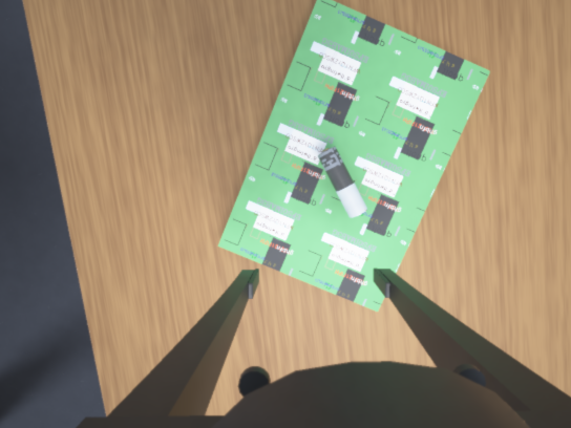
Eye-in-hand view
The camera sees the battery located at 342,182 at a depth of 19 cm.
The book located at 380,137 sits 20 cm from the camera.
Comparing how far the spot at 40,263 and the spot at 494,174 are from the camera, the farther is the spot at 40,263.
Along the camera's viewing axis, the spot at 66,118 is 22 cm out.
